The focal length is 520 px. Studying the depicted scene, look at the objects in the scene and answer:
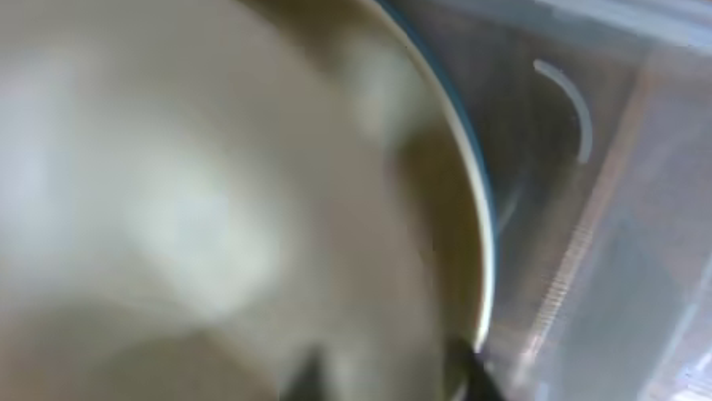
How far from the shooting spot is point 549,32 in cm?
17.0

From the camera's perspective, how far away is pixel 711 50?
157 millimetres

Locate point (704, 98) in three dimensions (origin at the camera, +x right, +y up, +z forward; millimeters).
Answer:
(113, 33, 161)

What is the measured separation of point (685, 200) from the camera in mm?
172

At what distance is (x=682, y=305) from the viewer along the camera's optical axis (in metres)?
0.182

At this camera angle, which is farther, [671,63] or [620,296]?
[620,296]

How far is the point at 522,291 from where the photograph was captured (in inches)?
7.89

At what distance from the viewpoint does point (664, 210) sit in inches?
6.88

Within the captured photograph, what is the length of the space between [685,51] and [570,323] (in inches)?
4.14

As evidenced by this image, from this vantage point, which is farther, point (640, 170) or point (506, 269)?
point (506, 269)

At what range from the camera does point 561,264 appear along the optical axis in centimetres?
19.2

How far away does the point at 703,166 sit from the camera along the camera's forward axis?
0.167m

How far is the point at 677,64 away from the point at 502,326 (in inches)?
4.51

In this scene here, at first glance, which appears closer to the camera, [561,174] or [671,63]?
[671,63]

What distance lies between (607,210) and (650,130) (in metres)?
0.031

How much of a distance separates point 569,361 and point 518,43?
0.124 meters

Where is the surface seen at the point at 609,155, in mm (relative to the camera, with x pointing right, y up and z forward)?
(88, 16, 176)

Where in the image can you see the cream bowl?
(110,213)
